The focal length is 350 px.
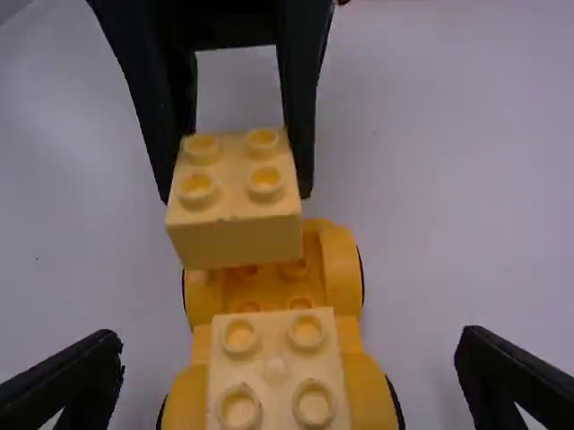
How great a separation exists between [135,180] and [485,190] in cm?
18.3

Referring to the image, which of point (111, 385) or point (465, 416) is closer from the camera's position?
point (111, 385)

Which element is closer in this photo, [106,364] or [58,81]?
[106,364]

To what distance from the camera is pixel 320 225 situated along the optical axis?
0.420 ft

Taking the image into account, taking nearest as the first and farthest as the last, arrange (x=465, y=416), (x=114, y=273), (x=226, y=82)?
(x=465, y=416), (x=114, y=273), (x=226, y=82)

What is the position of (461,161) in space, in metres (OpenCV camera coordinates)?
(0.096, -0.032, 0.193)

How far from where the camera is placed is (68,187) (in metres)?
0.186

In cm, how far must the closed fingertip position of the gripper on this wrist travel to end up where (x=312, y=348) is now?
1.5

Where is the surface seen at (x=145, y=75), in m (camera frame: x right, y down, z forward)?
(-0.038, -0.038, 0.092)

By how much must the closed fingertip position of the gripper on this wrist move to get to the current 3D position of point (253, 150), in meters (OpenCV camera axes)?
(-0.010, -0.054, 0.003)

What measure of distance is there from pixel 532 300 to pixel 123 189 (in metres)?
0.195

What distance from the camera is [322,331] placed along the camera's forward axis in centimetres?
8.3

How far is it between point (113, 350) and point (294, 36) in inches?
3.77

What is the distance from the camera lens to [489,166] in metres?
0.190

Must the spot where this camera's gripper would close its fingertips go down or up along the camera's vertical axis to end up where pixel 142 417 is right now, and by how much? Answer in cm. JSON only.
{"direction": "down", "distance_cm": 3.0}

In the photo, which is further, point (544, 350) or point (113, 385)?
point (544, 350)

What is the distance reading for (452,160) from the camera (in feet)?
0.637

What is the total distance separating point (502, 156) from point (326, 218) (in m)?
0.111

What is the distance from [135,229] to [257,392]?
0.116m

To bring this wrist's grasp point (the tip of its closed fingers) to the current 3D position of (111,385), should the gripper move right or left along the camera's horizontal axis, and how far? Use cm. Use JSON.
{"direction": "left", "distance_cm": 4.6}

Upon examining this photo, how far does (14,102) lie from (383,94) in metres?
0.259

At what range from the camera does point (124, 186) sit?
18.6cm

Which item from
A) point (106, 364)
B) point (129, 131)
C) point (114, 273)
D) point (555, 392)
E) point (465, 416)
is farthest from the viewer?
point (129, 131)

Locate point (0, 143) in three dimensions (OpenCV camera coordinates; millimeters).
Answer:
(-177, -46, 214)

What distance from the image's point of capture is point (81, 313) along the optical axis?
13.8cm

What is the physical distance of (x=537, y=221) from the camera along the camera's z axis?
0.537 feet

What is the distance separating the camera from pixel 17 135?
0.219 m
